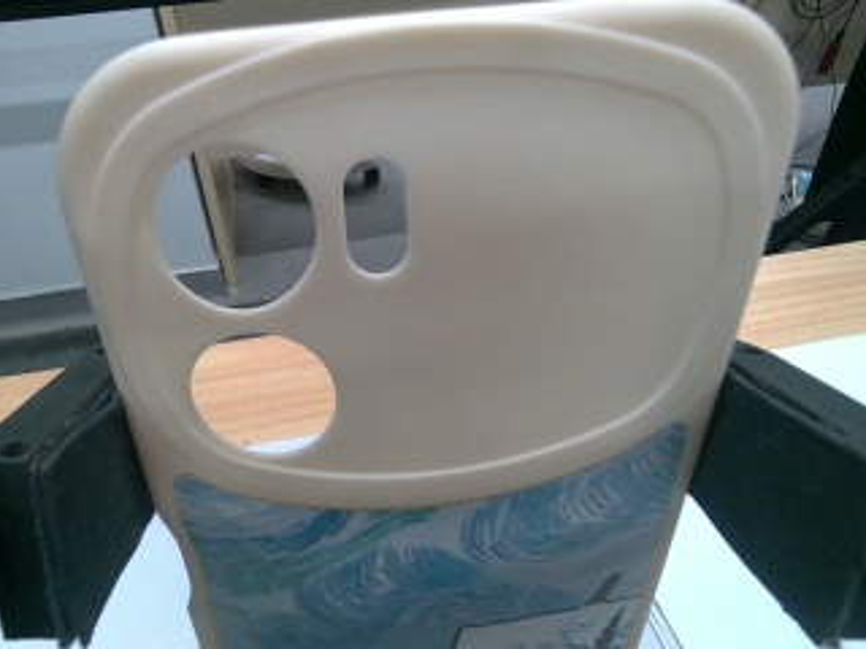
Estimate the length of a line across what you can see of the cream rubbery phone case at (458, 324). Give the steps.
Actual size ≈ 7.5 cm
Edges: (98, 324), (737, 324)
Size in the image = 737 - 98 = 639 px
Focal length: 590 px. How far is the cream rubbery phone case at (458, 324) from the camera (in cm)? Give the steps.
Depth = focal length · actual size / size in the image = 590 · 7.5 / 639 = 6.9 cm
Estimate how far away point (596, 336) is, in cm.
6.9
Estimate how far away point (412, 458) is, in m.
0.075
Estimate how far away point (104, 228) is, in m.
0.061
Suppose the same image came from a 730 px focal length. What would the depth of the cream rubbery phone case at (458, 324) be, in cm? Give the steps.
Depth = focal length · actual size / size in the image = 730 · 7.5 / 639 = 8.6 cm
